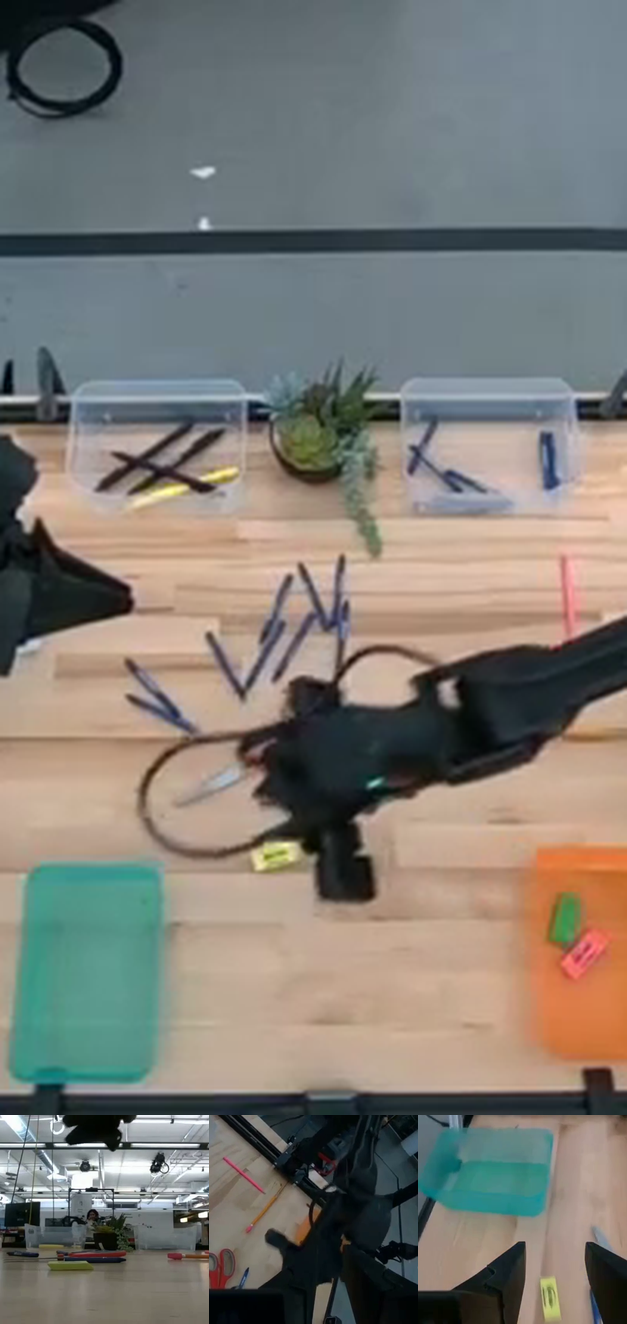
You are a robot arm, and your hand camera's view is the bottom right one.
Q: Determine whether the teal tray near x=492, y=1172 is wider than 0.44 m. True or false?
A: False
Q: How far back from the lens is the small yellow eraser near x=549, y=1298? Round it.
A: Around 25 cm
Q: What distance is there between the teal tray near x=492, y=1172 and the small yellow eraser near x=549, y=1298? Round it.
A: Around 23 cm
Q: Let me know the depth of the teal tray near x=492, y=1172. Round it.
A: Around 36 cm
